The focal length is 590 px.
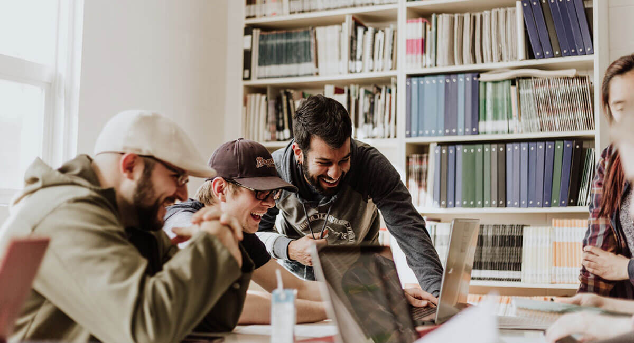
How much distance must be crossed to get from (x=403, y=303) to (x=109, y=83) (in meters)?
2.06

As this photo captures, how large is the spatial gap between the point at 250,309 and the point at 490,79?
216cm

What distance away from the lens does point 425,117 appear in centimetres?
336

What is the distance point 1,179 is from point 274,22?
1.93 m

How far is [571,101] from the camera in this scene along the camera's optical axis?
3102 millimetres

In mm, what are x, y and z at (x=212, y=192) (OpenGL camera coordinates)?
(-341, -70, -1937)

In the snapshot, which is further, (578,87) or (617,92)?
(578,87)

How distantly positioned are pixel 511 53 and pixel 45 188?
107 inches

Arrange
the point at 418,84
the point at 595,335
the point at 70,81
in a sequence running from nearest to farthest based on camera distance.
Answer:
the point at 595,335, the point at 70,81, the point at 418,84

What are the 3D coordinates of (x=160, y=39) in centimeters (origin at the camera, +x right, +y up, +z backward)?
(-87, 73, -330)

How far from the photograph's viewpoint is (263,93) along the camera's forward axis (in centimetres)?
394

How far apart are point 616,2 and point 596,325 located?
256 cm

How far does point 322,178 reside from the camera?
2.21 m

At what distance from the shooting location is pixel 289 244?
2125 millimetres

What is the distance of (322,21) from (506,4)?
1102mm

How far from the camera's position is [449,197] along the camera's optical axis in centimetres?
328

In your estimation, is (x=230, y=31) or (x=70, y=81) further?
(x=230, y=31)

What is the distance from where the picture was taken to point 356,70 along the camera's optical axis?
3.54 meters

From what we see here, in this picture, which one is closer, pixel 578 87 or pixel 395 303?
pixel 395 303

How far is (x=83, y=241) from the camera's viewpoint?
3.33ft

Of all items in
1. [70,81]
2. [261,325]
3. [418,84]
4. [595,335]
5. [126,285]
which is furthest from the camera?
[418,84]

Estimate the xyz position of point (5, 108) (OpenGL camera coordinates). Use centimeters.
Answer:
(-133, 27, -254)

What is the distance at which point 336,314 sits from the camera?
1.11 meters
